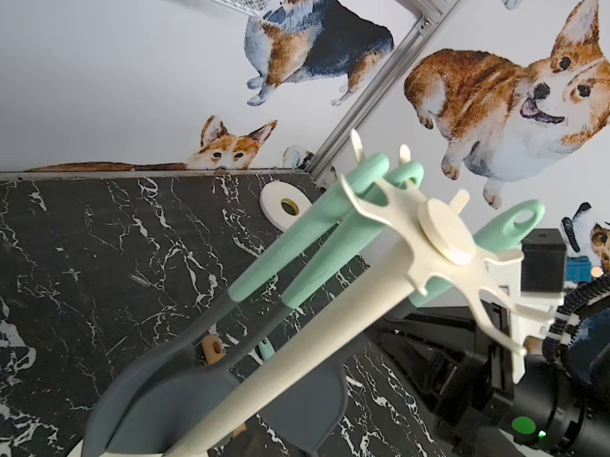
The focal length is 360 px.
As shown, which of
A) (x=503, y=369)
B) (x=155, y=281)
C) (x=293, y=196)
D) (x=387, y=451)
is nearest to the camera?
(x=503, y=369)

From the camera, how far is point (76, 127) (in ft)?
1.68

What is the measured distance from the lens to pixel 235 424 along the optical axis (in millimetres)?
241

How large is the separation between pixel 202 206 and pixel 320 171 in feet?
1.15

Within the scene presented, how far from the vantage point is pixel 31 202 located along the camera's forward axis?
1.593ft

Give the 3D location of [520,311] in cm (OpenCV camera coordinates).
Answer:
(12.8, 4.6, 19.4)

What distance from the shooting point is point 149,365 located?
275 millimetres

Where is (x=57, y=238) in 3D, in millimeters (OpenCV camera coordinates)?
(-277, 13, 477)

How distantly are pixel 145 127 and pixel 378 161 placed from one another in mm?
505

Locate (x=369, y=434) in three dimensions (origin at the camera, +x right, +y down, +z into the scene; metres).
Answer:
(0.102, 0.300, 0.545)

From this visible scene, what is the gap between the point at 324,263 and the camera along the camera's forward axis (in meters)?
0.19

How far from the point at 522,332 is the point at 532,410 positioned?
0.05 meters

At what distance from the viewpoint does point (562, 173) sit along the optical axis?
55.9 centimetres

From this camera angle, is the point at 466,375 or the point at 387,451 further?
the point at 387,451

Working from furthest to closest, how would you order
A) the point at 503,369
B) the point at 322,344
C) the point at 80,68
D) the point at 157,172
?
1. the point at 157,172
2. the point at 80,68
3. the point at 503,369
4. the point at 322,344

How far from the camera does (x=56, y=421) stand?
0.38 m

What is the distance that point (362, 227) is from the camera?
0.17m

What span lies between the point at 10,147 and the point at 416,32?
2.111 ft

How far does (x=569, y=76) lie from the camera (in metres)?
0.54

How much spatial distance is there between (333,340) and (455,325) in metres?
0.12

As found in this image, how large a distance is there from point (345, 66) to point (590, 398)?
62.8 cm

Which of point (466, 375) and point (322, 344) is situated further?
point (466, 375)

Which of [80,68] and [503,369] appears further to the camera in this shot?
[80,68]
